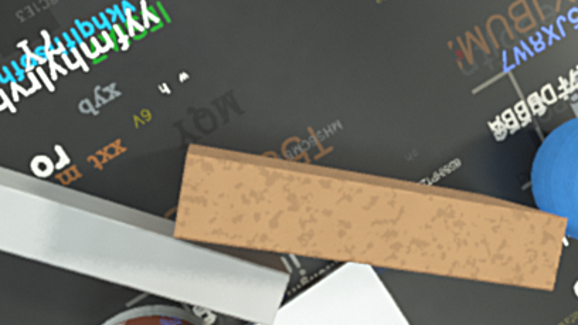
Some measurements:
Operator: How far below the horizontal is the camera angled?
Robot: ~82 deg
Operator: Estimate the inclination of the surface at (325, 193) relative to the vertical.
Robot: ~90 deg
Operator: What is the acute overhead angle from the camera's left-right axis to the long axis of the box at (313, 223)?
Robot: ~10 deg
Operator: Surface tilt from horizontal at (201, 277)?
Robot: ~0 deg
